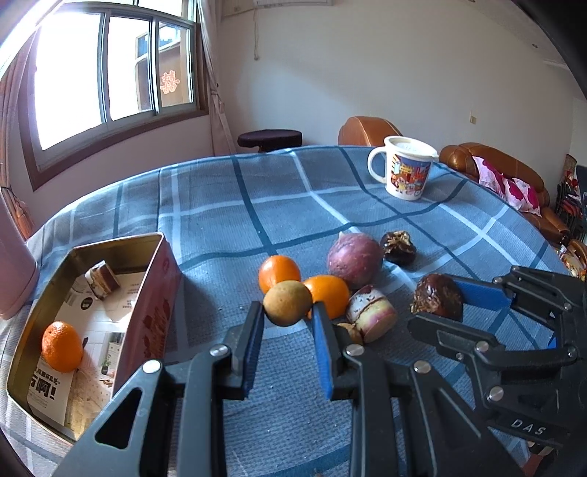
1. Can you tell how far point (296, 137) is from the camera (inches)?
~71.9 inches
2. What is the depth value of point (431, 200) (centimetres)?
~34.4 centimetres
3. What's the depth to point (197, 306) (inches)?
~7.1 inches
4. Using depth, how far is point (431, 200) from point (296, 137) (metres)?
~1.753 metres
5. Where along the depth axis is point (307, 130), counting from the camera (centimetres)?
~216.9 centimetres
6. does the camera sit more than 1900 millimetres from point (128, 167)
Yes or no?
no
